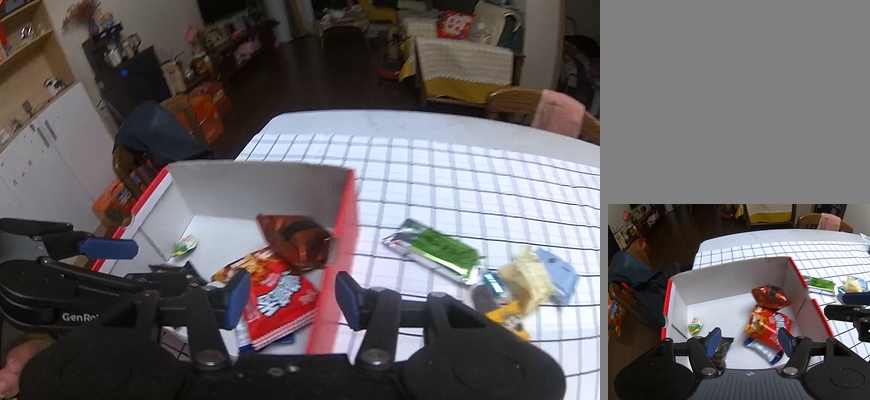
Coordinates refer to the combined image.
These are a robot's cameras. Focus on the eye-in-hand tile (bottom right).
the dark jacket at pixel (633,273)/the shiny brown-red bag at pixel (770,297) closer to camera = the shiny brown-red bag
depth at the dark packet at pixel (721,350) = 0.262 metres
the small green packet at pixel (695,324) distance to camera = 0.303 metres
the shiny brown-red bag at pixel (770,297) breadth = 0.060 metres
